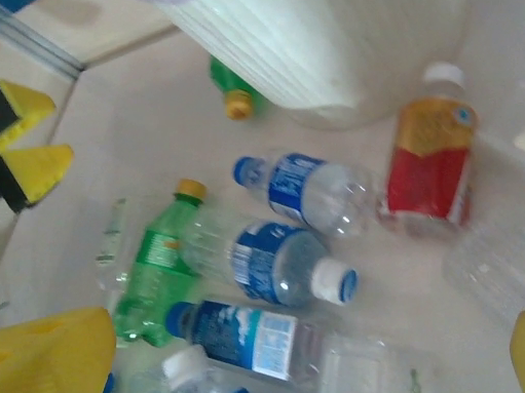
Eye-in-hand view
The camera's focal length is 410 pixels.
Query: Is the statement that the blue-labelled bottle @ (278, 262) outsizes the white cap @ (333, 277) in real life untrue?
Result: no
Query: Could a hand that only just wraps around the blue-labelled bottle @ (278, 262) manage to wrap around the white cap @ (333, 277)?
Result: yes
